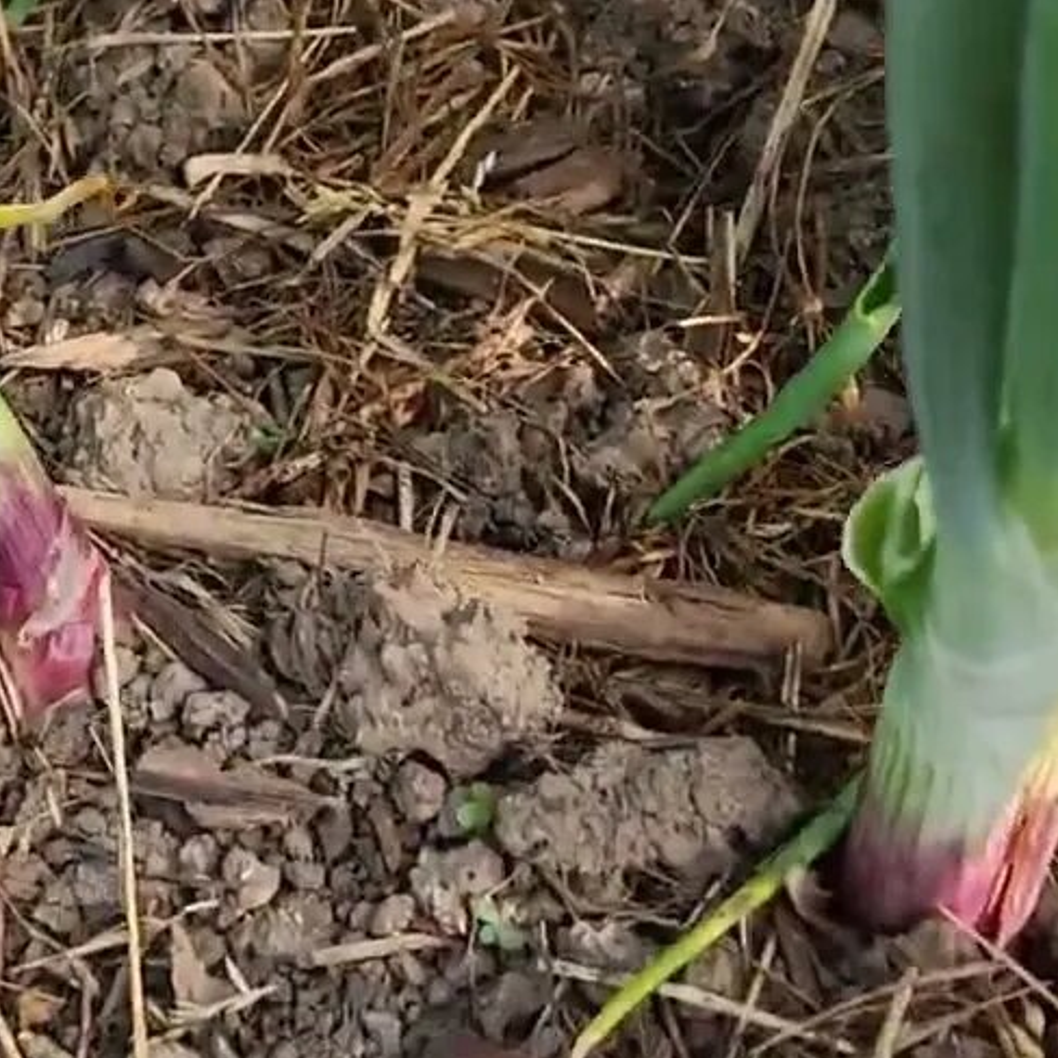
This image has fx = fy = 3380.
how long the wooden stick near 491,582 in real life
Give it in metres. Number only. 0.145
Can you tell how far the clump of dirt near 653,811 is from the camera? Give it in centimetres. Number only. 60.4
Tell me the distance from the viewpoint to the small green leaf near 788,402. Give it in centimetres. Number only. 57.2
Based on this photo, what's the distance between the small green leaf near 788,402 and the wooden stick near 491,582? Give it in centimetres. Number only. 7.6
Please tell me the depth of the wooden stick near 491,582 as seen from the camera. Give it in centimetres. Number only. 62.4
